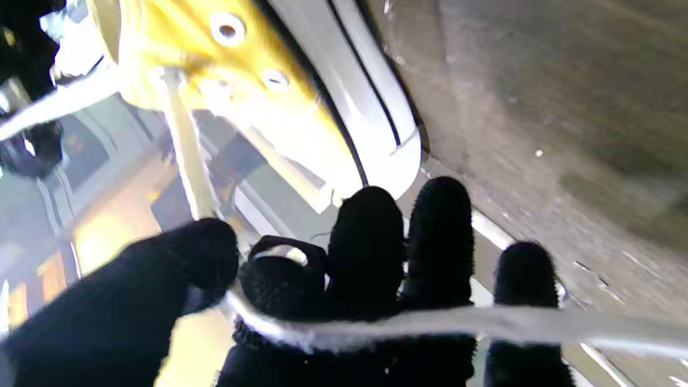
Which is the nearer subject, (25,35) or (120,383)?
(120,383)

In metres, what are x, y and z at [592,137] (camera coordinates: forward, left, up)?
(0.094, -0.062, 0.014)

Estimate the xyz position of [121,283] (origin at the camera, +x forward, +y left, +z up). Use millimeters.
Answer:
(64, 40, -16)

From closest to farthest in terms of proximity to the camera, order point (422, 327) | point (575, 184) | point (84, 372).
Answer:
1. point (84, 372)
2. point (422, 327)
3. point (575, 184)

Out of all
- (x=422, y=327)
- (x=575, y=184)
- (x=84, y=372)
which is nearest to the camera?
(x=84, y=372)

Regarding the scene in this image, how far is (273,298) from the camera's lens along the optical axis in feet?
0.26

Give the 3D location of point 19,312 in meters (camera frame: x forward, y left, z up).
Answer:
(0.688, 0.646, -0.237)

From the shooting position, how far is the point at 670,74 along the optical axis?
65mm

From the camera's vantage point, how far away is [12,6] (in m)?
0.16

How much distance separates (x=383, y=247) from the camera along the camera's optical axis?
0.280ft

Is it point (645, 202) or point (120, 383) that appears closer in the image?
point (120, 383)

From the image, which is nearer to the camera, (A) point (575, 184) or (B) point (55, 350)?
(B) point (55, 350)

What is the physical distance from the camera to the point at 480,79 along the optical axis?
11.3cm

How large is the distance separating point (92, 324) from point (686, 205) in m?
0.12

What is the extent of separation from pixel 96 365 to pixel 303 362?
3.8 cm

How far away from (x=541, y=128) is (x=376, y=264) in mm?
65

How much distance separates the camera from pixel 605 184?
0.10m

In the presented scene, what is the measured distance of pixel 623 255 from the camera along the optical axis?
4.98 inches

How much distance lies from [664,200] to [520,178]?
5.4 centimetres

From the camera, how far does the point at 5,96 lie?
14.8 cm

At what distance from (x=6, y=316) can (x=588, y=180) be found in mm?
979

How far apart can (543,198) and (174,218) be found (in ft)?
2.31

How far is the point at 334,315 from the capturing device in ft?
0.26
